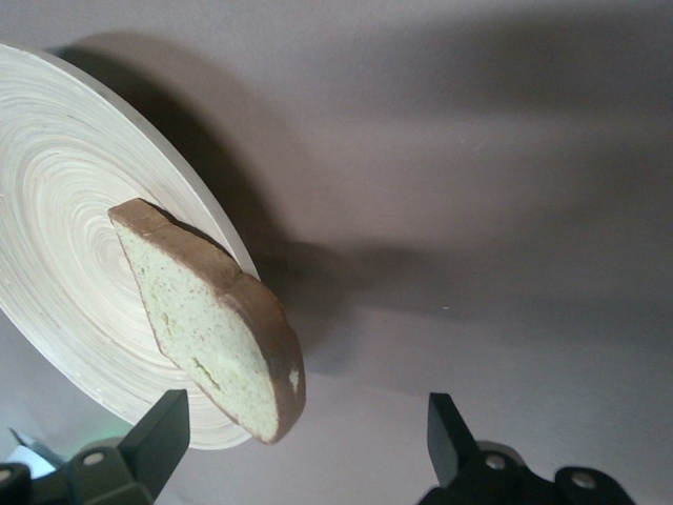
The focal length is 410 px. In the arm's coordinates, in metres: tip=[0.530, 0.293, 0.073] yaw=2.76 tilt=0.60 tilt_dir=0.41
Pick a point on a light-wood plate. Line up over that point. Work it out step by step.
Light-wood plate: at (80, 153)
Going straight down, the gripper lands at: (377, 300)
Error right in the image ≈ -0.187 m
Error up in the image ≈ 0.064 m
Image right, in the arm's axes = (cos(yaw), sin(yaw)) = (cos(2.76), sin(2.76)) = (-0.928, 0.372)
Image up, in the arm's axes = (-sin(yaw), cos(yaw)) = (-0.372, -0.928)
Move = error right × image right + error up × image up = -0.187 × (-0.928, 0.372) + 0.064 × (-0.372, -0.928) = (0.150, -0.129) m
Goal = tip + move = (0.530, 0.293) + (0.150, -0.129) = (0.680, 0.164) m
Distance to move = √(0.150² + (-0.129)²) = 0.198 m
Lined up before the move (within 0.02 m)? 0.198 ≥ 0.02, so no
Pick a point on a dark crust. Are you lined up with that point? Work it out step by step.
Dark crust: at (239, 291)
Going straight down, the gripper lands at: (377, 300)
Error right in the image ≈ -0.049 m
Error up in the image ≈ 0.025 m
Image right, in the arm's axes = (cos(yaw), sin(yaw)) = (cos(2.76), sin(2.76)) = (-0.928, 0.372)
Image up, in the arm's axes = (-sin(yaw), cos(yaw)) = (-0.372, -0.928)
Move = error right × image right + error up × image up = -0.049 × (-0.928, 0.372) + 0.025 × (-0.372, -0.928) = (0.036, -0.041) m
Goal = tip + move = (0.530, 0.293) + (0.036, -0.041) = (0.566, 0.252) m
Distance to move = √(0.036² + (-0.041)²) = 0.055 m
Lined up (within 0.02 m)? 0.055 ≥ 0.02, so no
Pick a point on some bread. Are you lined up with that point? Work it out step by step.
Bread: at (221, 325)
Going straight down, the gripper lands at: (377, 300)
Error right in the image ≈ -0.058 m
Error up in the image ≈ 0.006 m (measured parallel to the ground, though from here the point appears below the landing spot)
Image right, in the arm's axes = (cos(yaw), sin(yaw)) = (cos(2.76), sin(2.76)) = (-0.928, 0.372)
Image up, in the arm's axes = (-sin(yaw), cos(yaw)) = (-0.372, -0.928)
Move = error right × image right + error up × image up = -0.058 × (-0.928, 0.372) + 0.006 × (-0.372, -0.928) = (0.052, -0.027) m
Goal = tip + move = (0.530, 0.293) + (0.052, -0.027) = (0.582, 0.266) m
Distance to move = √(0.052² + (-0.027)²) = 0.059 m
Lined up (within 0.02 m)? 0.059 ≥ 0.02, so no
